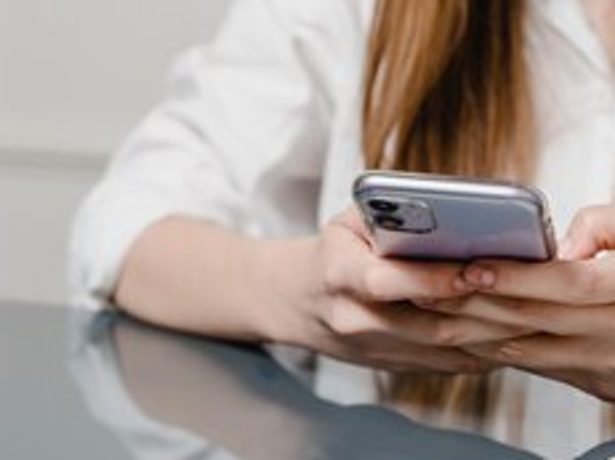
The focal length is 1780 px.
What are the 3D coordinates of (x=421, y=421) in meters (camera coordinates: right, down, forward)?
(0.06, 0.10, 0.96)

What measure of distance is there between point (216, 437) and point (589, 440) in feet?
0.64

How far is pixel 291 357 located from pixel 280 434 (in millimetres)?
247

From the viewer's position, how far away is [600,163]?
4.52 ft

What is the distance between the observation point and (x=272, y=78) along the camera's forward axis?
1498 millimetres

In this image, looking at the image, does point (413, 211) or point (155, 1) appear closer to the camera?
point (413, 211)

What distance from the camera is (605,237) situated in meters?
0.99

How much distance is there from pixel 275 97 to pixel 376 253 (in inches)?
20.3

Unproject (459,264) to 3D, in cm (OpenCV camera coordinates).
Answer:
(8, 2, 96)

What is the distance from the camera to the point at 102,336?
1.22 meters

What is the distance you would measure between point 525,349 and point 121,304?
41cm

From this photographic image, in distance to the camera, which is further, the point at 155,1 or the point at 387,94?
the point at 155,1

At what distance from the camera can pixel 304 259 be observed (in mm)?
1133

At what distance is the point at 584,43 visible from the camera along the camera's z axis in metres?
1.39

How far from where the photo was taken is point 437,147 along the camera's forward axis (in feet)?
4.50

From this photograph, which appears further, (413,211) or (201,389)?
(201,389)

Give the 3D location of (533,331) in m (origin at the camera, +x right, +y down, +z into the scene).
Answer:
(0.13, 0.06, 0.99)

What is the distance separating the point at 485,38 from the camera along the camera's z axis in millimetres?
1397

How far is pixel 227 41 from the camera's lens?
1.54 m

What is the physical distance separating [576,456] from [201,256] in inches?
16.8

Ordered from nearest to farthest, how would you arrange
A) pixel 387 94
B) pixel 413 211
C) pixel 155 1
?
pixel 413 211 → pixel 387 94 → pixel 155 1

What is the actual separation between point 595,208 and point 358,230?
140 millimetres

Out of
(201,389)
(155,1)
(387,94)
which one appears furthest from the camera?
(155,1)
